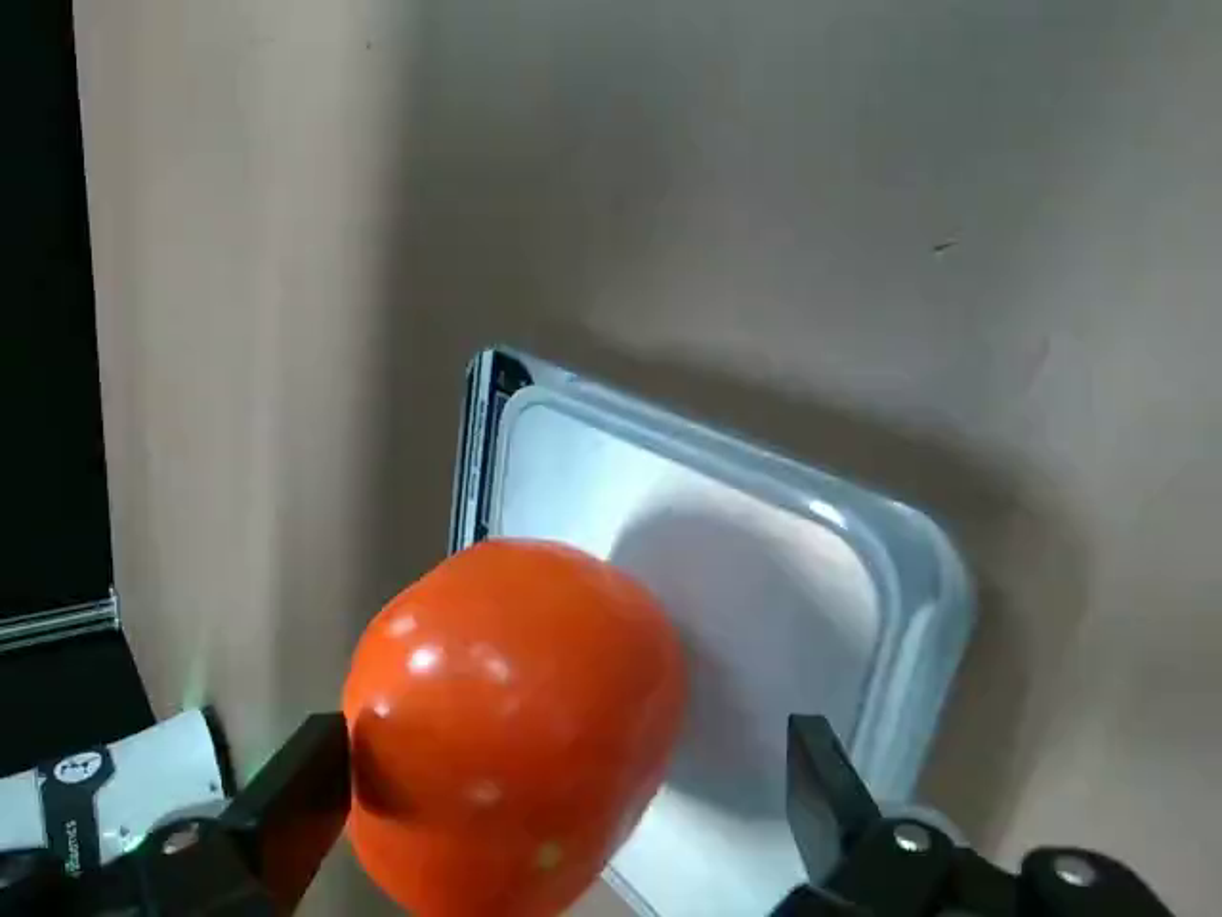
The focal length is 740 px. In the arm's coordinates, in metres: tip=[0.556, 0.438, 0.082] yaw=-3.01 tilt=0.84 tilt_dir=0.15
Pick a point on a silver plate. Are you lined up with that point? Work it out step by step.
Silver plate: pixel (736, 612)
Going straight down, the gripper lands at: (572, 720)
Gap right in the picture ~ 0.006 m
Gap up in the picture ~ 0.014 m
Picture right, in the arm's axes = (cos(yaw), sin(yaw)) = (cos(-3.01), sin(-3.01)) = (-0.991, -0.131)
Picture up, in the arm's axes = (-sin(yaw), cos(yaw)) = (0.131, -0.991)
Move = gap right * picture right + gap up * picture up = 0.006 * (-0.991, -0.131) + 0.014 * (0.131, -0.991) = (-0.004, -0.015) m
New position = tip + move = (0.556, 0.438) + (-0.004, -0.015) = (0.552, 0.423) m
Length of the move = sqrt((-0.004)**2 + (-0.015)**2) = 0.016 m
Lined up (within 0.02 m)? 0.016 < 0.02, so yes
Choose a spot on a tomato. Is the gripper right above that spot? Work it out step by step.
Tomato: pixel (518, 725)
Going straight down, the gripper lands at: (572, 720)
Gap right in the picture ~ 0.006 m (as if seen from straight overhead; perspective puts the point's pixel left of the landing spot)
Gap up in the picture ~ 0.006 m
Picture right, in the arm's axes = (cos(yaw), sin(yaw)) = (cos(-3.01), sin(-3.01)) = (-0.991, -0.131)
Picture up, in the arm's axes = (-sin(yaw), cos(yaw)) = (0.131, -0.991)
Move = gap right * picture right + gap up * picture up = 0.006 * (-0.991, -0.131) + 0.006 * (0.131, -0.991) = (-0.005, -0.007) m
New position = tip + move = (0.556, 0.438) + (-0.005, -0.007) = (0.551, 0.431) m
Length of the move = sqrt((-0.005)**2 + (-0.007)**2) = 0.009 m
Lined up (within 0.02 m)? 0.009 < 0.02, so yes
